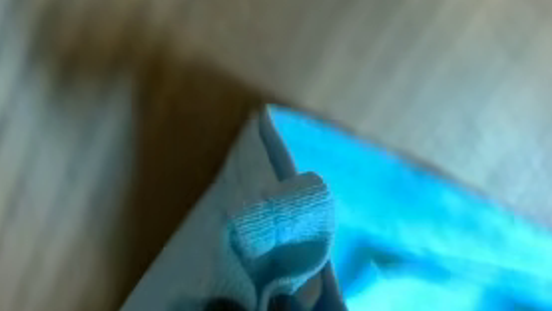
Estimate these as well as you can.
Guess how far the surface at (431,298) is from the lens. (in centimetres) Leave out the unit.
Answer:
21.6
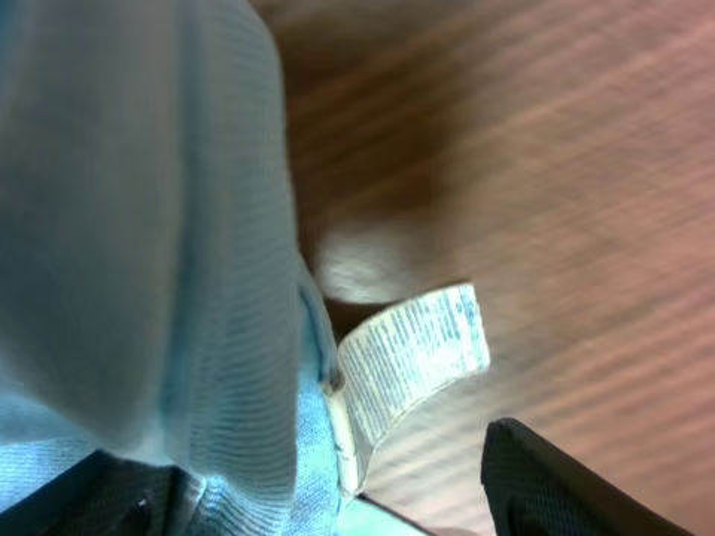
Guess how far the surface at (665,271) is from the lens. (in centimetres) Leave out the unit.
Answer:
11.4
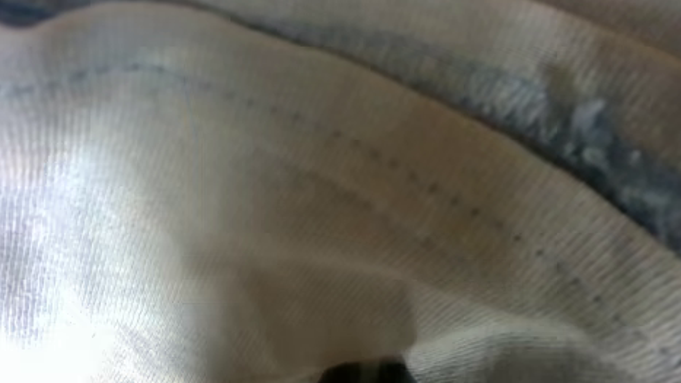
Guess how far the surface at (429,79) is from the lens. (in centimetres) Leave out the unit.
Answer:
6.3
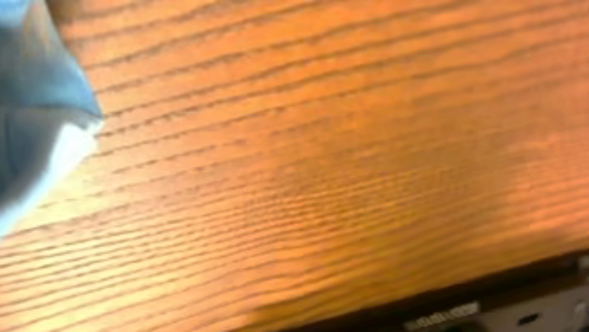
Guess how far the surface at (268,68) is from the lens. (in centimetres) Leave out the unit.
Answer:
22.8
